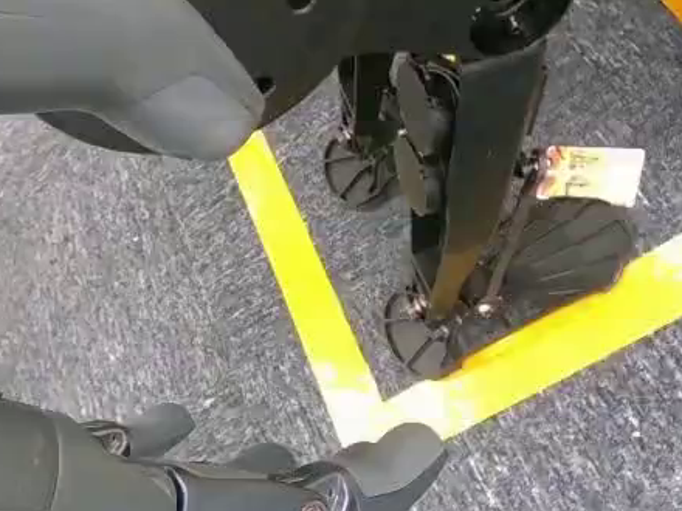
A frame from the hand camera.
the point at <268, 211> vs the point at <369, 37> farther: the point at <268, 211>
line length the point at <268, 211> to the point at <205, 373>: 20 centimetres
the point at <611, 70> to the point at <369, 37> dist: 41 centimetres
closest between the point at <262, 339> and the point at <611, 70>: the point at <611, 70>
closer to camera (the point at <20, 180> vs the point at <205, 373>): the point at <205, 373>
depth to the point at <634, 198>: 56 centimetres
